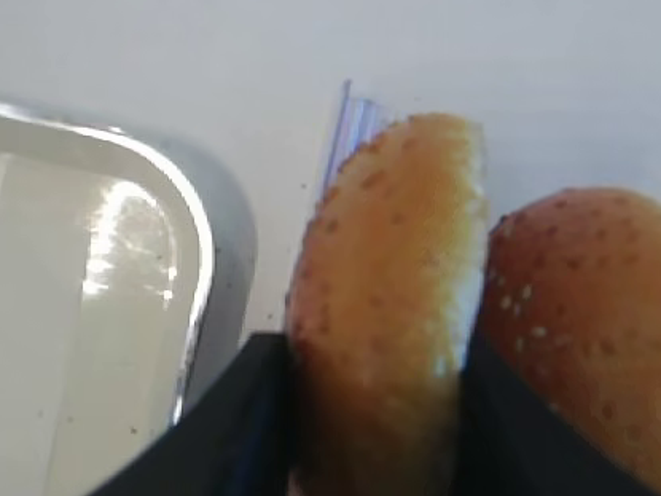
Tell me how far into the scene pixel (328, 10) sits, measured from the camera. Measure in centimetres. The distance from the camera to pixel (328, 10) is 19.7 centimetres.
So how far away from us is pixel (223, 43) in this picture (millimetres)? The range from the camera to pixel (223, 43) is 196 millimetres.
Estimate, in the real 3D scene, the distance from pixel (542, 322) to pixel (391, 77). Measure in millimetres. Pixel (542, 322) and pixel (391, 77) sit about 98 millimetres from each other.
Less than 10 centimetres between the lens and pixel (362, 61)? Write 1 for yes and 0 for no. 0
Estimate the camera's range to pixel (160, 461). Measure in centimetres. Along the camera's viewing axis, pixel (160, 461) is 8.3 centimetres out.
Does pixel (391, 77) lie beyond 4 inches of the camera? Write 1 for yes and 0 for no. 1
